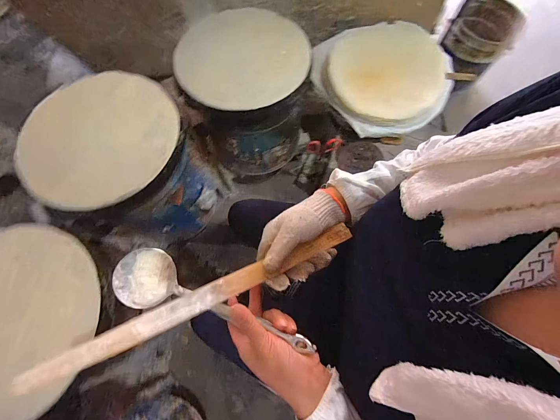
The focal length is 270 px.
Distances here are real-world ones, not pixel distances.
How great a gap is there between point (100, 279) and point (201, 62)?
604mm

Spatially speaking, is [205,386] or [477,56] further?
[477,56]

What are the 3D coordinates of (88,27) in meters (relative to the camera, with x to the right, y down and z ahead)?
(-0.766, -0.728, 1.061)

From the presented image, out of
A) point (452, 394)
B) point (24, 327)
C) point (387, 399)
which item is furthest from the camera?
point (24, 327)

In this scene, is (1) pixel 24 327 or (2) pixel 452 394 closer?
(2) pixel 452 394

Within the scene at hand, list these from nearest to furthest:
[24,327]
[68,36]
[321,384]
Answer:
1. [321,384]
2. [24,327]
3. [68,36]

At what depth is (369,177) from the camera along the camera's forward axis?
41.1cm

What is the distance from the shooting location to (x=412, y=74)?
40.33 inches

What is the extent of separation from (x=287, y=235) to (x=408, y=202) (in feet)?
0.48

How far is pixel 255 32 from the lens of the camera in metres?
0.80

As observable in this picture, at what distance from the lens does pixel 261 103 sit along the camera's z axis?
0.73 meters

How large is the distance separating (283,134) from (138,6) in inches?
28.33

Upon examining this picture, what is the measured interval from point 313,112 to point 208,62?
2.196 ft

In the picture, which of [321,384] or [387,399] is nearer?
[387,399]

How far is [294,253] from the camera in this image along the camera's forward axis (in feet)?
1.20

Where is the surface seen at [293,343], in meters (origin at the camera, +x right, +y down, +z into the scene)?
(0.016, 0.160, 0.318)

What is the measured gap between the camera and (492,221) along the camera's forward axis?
20.7 centimetres

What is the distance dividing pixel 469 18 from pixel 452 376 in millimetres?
1757

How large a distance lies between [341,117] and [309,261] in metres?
0.71

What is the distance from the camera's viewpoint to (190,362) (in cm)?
115.7

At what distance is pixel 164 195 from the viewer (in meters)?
0.75

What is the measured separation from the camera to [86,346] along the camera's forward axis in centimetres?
30.4

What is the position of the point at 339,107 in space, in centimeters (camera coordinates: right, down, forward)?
(20.2, -34.5, 89.8)
